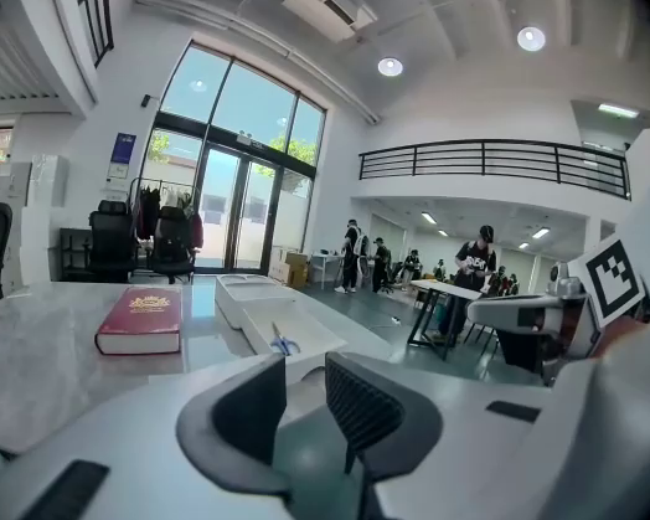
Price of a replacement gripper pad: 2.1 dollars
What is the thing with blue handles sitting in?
A white tray
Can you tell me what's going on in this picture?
A gripper's dark jaws reach toward a table with a thick red book and a white tray, while several people stand or work in the background of a bright, high-ceilinged room.
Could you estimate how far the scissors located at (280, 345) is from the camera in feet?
Estimated at 1.3 feet.
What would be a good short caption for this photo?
Robot gripper in a bright, busy workspace
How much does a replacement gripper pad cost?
A replacement gripper pad costs 2.1 dollars.
